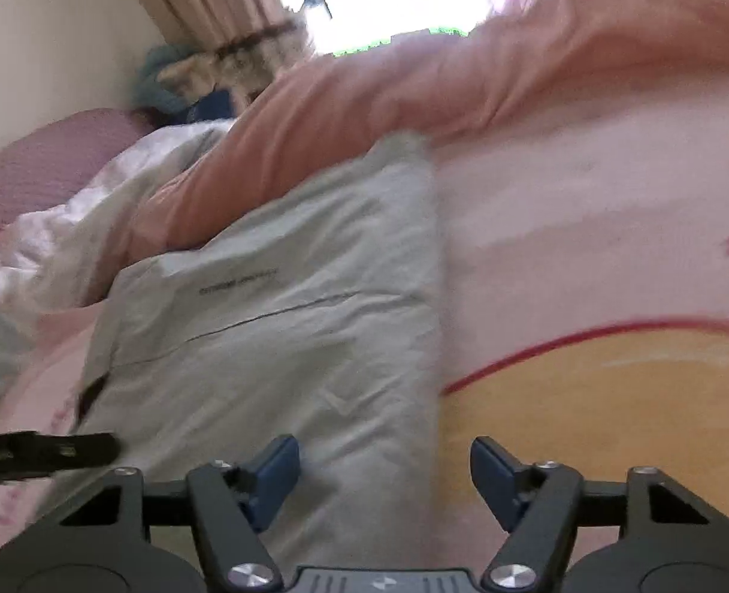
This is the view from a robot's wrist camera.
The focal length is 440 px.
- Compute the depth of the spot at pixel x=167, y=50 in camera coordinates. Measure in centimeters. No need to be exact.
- 221 centimeters from the camera.
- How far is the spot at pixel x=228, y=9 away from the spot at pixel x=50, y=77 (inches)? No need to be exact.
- That's roughly 40 inches.
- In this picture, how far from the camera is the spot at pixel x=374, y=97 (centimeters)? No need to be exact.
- It's roughly 58 centimeters from the lens.
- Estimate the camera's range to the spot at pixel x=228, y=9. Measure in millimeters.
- Maybe 2023 millimeters.
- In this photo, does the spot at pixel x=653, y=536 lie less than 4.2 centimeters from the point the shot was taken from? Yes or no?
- No
